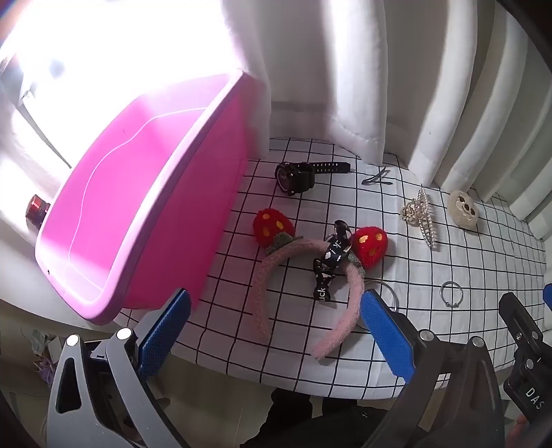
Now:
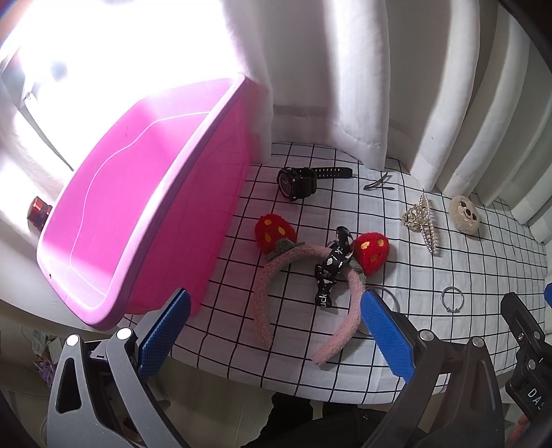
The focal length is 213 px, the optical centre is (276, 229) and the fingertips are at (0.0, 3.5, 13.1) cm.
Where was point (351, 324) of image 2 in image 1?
[350, 318]
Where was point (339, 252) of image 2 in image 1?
[338, 246]
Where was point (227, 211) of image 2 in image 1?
[225, 206]
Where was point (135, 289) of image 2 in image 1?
[132, 284]
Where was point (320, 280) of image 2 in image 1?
[318, 274]
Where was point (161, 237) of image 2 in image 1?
[159, 229]
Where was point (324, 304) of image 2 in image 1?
[323, 298]
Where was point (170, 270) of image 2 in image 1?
[168, 262]
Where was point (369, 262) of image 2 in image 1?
[368, 256]
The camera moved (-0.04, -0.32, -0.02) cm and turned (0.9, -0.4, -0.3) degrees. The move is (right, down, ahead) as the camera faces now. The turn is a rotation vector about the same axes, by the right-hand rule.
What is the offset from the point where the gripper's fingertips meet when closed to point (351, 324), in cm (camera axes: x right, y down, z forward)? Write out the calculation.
Match in image 1: (350, 318)
Lens distortion: too large to triangulate
Depth by eye ~ 23.2 cm
Right of the camera ~ 9.2 cm
Down from the camera ~ 11.7 cm
From the fingertips = (right, down, depth) - fingertips = (9.2, 11.7, 23.2) - (0.0, 3.5, 13.1) = (9.2, 8.2, 10.1) cm
Would closing now pinch that exact spot? no
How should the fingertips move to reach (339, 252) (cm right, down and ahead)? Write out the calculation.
Match in image 1: (338, 246)
Lens distortion: small
Corrected for the turn = (338, 246) rotated by (-0.9, 0.4, 0.3) degrees = (340, 250)
Parallax in y = 250 - 252 = -2 px, too small to triangulate
Depth by eye ~ 26.4 cm
Right of the camera ~ 8.2 cm
Down from the camera ~ 3.0 cm
From the fingertips = (right, down, depth) - fingertips = (8.2, 3.0, 26.4) - (0.0, 3.5, 13.1) = (8.2, -0.5, 13.3) cm
Would closing now pinch that exact spot? no
